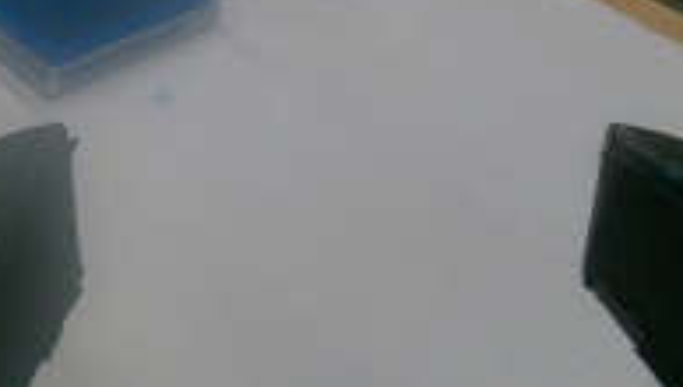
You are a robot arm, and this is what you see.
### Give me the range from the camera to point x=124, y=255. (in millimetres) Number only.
218

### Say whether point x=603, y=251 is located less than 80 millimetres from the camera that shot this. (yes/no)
no

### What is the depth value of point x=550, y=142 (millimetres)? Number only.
327

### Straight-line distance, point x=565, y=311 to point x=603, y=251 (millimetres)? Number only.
166

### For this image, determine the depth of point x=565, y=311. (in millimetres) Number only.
258

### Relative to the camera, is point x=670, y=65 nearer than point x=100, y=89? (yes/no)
no

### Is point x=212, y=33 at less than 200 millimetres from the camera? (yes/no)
no

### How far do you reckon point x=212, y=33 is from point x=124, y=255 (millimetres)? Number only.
124

